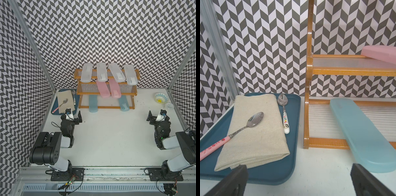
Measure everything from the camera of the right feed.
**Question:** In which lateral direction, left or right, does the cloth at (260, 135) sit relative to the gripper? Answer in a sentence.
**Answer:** Aligning the TCP with the cloth at (260, 135) requires a shift to the left.

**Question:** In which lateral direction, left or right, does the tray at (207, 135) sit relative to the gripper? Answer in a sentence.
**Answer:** Aligning the TCP with the tray at (207, 135) requires a shift to the left.

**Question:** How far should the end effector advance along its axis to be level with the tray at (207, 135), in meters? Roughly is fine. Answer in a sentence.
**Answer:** The approach depth from the fingertips to the tray at (207, 135) is about 0.17 m.

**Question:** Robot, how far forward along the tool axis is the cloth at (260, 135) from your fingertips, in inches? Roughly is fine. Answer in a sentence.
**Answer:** Along the tool axis, the cloth at (260, 135) sits beyond the tool tip by 6 in.

